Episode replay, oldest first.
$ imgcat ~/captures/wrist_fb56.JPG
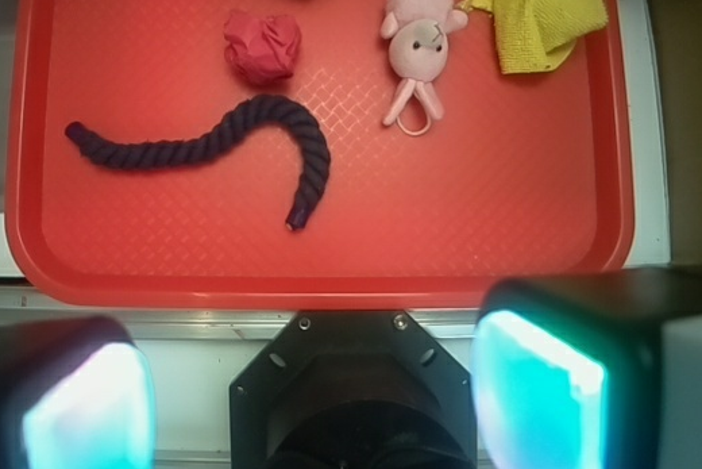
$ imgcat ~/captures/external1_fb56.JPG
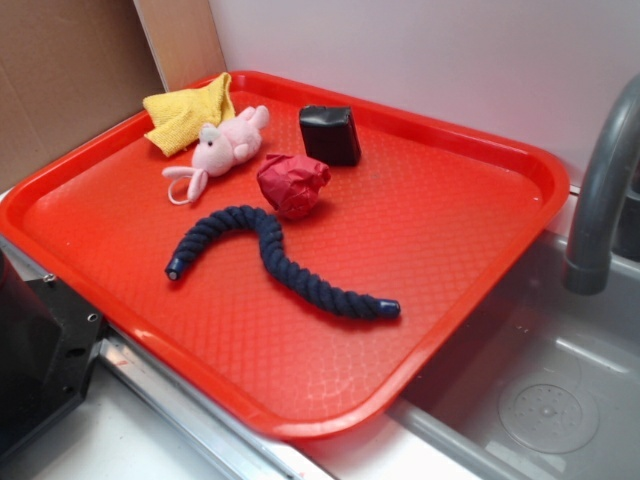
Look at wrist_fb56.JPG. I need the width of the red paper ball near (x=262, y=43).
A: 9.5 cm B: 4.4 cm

B: 4.4 cm

